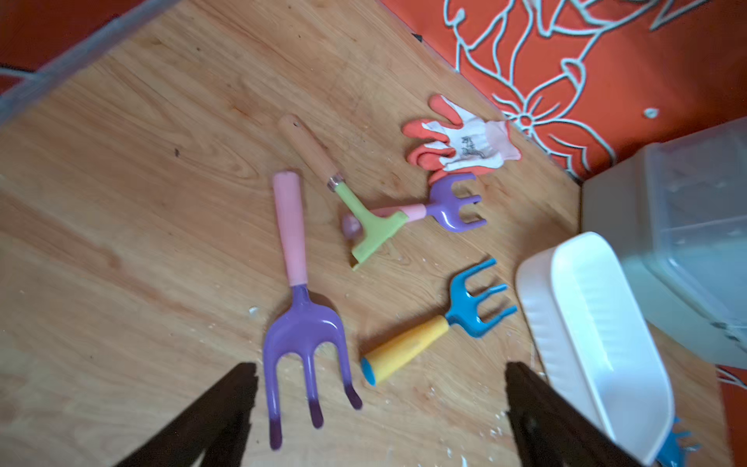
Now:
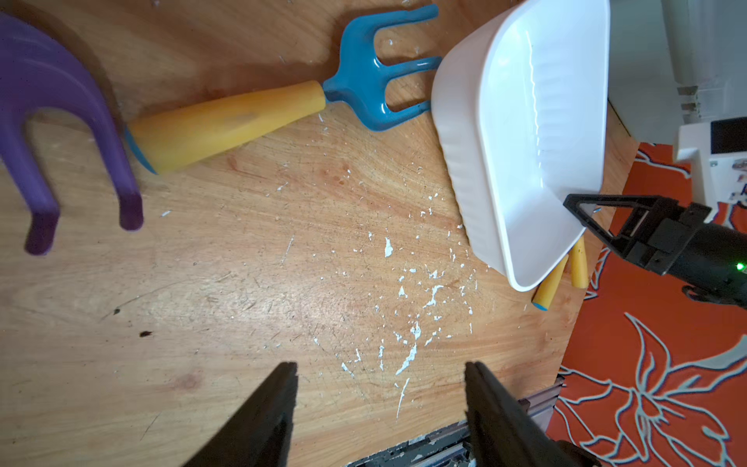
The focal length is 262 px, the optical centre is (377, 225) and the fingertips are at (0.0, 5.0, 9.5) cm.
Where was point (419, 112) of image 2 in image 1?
[500, 319]
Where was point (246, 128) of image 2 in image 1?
[415, 350]
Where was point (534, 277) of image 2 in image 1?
out of view
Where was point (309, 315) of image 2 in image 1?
out of view
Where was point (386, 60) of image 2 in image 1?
[473, 293]
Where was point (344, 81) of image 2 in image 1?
[455, 310]
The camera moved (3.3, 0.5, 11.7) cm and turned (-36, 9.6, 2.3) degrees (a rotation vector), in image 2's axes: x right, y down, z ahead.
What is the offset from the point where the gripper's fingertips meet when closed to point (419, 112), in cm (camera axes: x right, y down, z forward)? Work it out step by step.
In image 1: (500, 319)
Lens distortion: small, but non-square pixels can throw off triangulation
Estimated depth ≈ 22.4 cm
Right of the camera ≈ 3.6 cm
Down from the camera ≈ -9.1 cm
Offset = (right, down, depth) − fingertips = (3.6, -9.1, 22.4) − (0.0, 5.0, 9.5) = (3.6, -14.1, 12.9) cm
Is that point where the fingertips would close? no
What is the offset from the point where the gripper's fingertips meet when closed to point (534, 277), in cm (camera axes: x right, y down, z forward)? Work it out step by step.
In image 1: out of view, so can't triangulate
Estimated depth ≈ 29.6 cm
Right of the camera ≈ 17.8 cm
Down from the camera ≈ 5.4 cm
Offset = (right, down, depth) − fingertips = (17.8, 5.4, 29.6) − (0.0, 5.0, 9.5) = (17.8, 0.4, 20.1) cm
Is that point where the fingertips would close? no
